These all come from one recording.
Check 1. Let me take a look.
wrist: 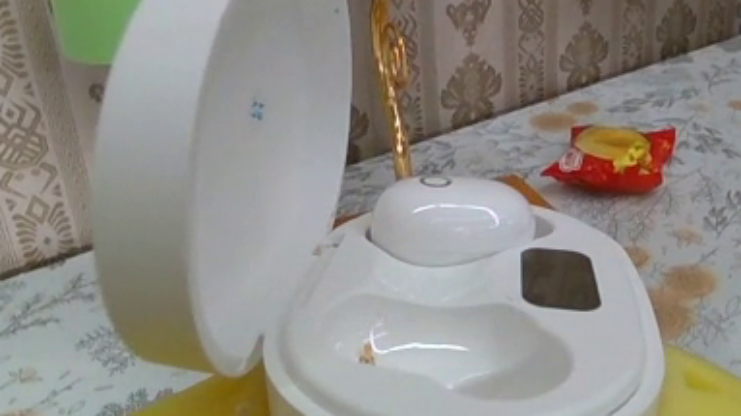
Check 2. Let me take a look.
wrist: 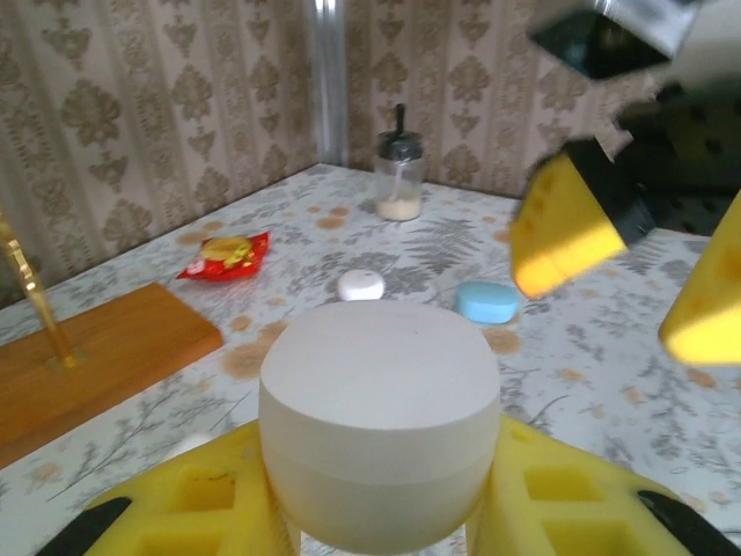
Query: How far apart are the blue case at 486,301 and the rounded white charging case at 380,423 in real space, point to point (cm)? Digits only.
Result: 37.5
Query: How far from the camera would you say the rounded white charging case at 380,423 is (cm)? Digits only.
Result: 5.6
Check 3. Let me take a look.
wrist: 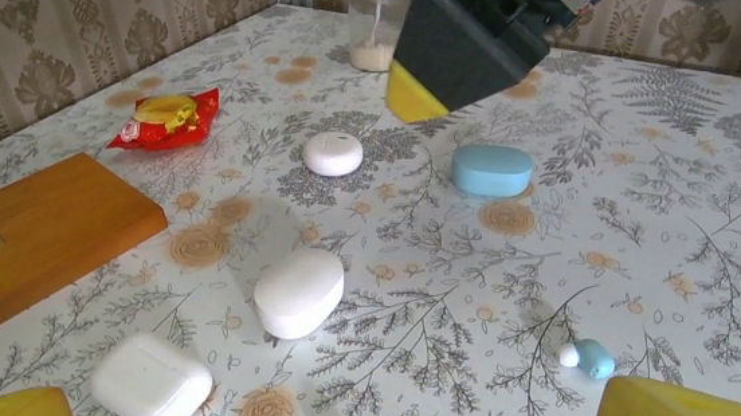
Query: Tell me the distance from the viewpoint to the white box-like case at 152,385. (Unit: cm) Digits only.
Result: 25.5
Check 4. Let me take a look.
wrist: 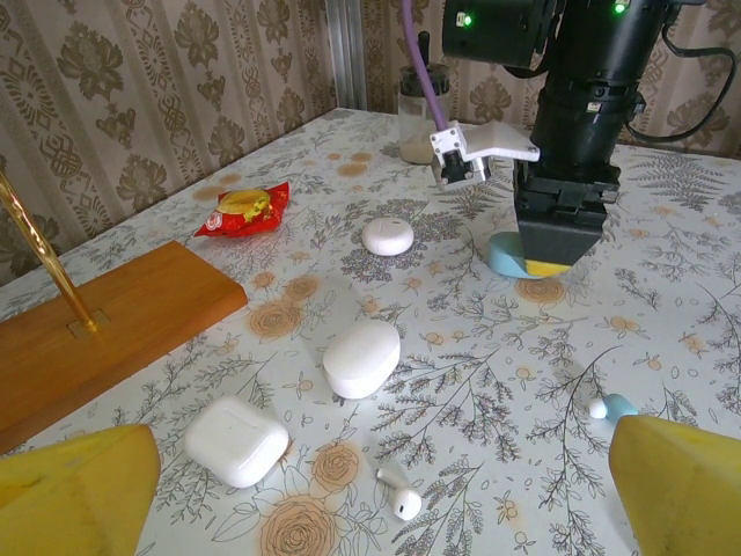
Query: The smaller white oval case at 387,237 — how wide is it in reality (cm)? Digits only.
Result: 4.8
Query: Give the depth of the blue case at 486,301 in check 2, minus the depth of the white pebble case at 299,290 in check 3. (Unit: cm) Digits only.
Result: 12.3
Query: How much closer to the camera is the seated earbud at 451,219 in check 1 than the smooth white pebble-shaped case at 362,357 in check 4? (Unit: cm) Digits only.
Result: 20.4
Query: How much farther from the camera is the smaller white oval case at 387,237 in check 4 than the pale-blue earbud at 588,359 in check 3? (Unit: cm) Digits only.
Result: 14.8
